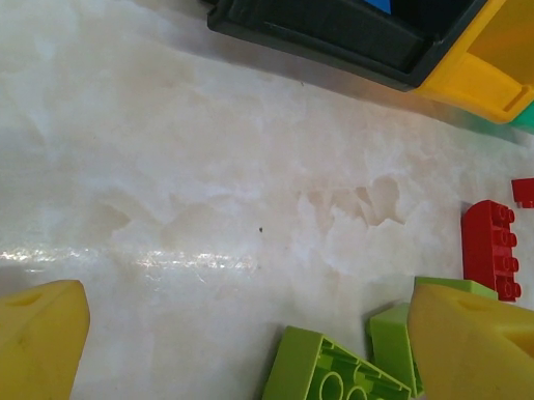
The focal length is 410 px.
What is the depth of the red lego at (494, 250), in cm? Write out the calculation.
Physical span ≈ 3.2 cm
Opposite edges: (463, 253), (511, 249)
Span in pixels = √((511 − 463)² + (253 − 249)²) = 48 px
Depth = focal length × physical span ÷ span in pixels = 410 × 3.2 ÷ 48 = 27.3 cm
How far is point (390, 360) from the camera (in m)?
0.18
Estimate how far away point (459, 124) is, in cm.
29.9
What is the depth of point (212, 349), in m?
0.14
